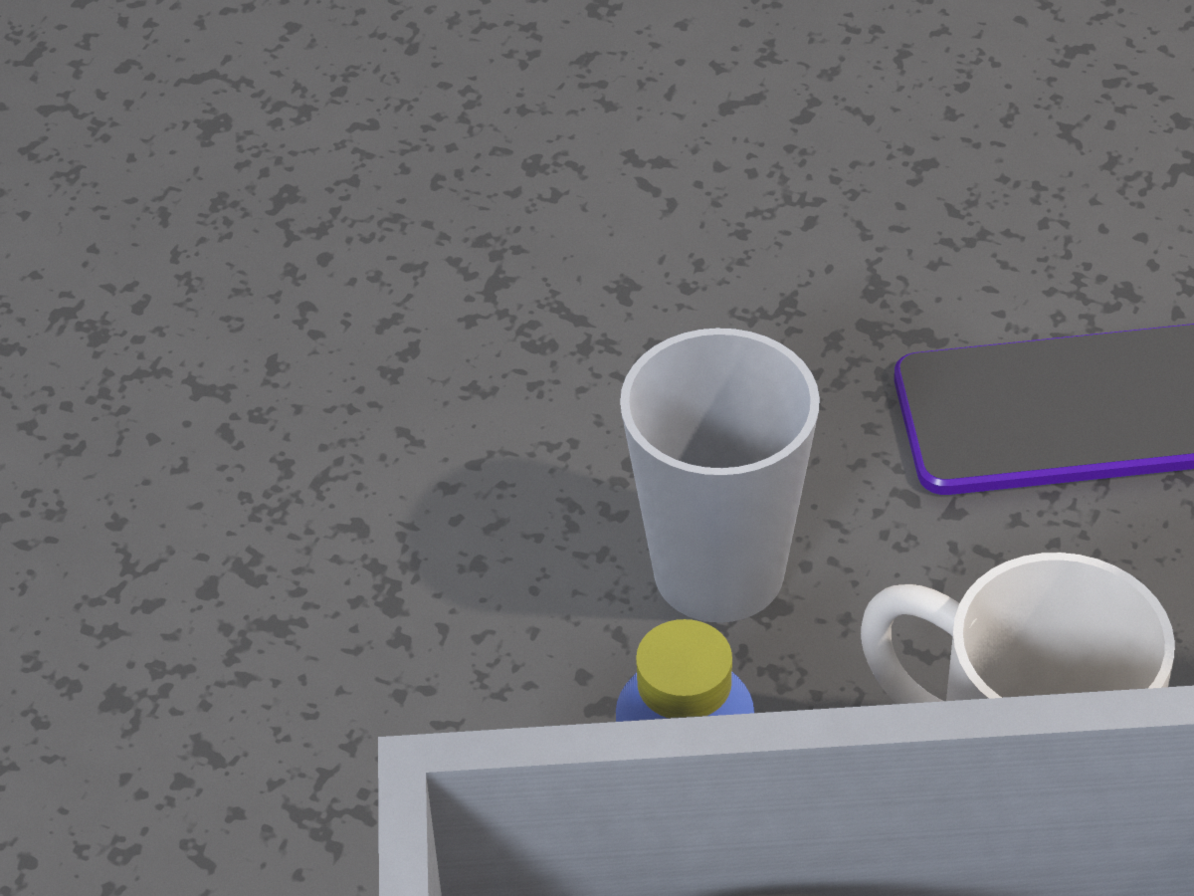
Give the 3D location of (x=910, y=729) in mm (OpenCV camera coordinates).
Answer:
(93, 83, 849)

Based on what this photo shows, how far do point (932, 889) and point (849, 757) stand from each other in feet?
0.262

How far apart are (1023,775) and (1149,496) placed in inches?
9.03

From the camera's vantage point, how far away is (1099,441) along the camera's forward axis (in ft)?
3.512

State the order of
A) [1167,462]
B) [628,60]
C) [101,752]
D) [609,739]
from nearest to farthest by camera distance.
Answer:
[609,739]
[101,752]
[1167,462]
[628,60]

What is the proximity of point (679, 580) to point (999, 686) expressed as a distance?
0.395 ft

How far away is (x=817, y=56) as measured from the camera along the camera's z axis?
1232 millimetres

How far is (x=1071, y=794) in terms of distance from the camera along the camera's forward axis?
0.871m

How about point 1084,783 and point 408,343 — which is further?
point 408,343

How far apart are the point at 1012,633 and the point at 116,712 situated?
0.313m

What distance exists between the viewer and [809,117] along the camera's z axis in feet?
3.956

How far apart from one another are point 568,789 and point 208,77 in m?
0.487

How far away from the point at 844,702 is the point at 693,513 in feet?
0.297

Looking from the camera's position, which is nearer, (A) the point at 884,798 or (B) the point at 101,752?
(A) the point at 884,798

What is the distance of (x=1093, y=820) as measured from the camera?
882 mm

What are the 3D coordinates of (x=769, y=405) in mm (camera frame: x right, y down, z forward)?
(61, -15, 1010)

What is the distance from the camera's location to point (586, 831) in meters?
0.872

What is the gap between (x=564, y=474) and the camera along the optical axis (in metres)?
1.079

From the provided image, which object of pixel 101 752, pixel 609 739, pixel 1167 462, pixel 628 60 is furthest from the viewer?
pixel 628 60

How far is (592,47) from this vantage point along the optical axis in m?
1.240

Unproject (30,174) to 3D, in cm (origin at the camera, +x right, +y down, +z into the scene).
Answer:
(-23.5, -11.3, 119.7)

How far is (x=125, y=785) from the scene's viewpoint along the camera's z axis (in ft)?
3.249

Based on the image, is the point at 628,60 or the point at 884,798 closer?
the point at 884,798
